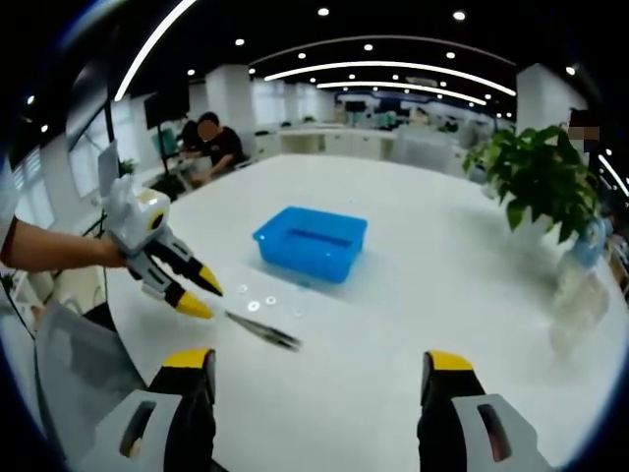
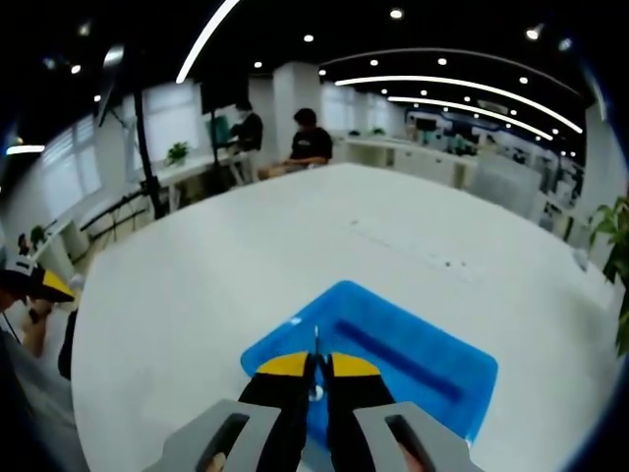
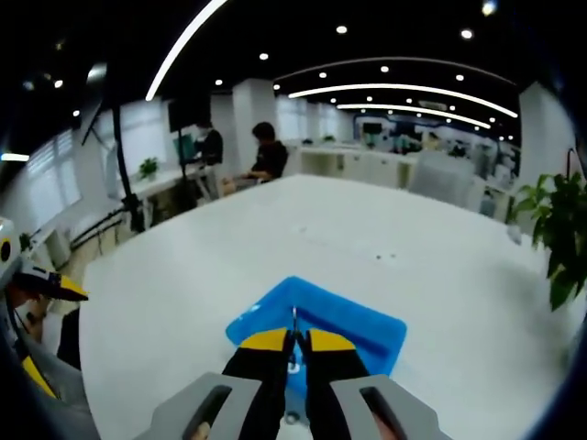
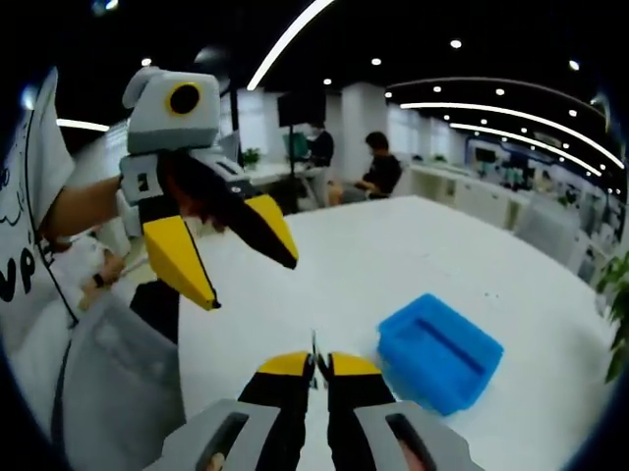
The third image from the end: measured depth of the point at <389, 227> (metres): 0.40
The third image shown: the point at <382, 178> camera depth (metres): 2.19
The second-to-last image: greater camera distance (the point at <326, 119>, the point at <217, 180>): point at <326, 119>
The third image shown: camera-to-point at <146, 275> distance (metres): 0.35
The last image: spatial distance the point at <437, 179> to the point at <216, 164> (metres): 3.66
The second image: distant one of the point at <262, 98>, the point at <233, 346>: point at <262, 98>
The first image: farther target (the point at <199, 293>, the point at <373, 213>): point at <373, 213>
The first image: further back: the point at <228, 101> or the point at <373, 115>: point at <373, 115>
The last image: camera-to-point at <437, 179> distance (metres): 2.93
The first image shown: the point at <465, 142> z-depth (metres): 2.00
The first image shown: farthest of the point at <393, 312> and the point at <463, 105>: point at <463, 105>
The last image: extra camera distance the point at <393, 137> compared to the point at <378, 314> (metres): 4.06
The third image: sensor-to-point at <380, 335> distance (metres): 0.20
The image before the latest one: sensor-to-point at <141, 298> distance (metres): 0.28
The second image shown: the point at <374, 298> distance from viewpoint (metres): 0.17
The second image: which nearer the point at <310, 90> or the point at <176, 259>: point at <176, 259>
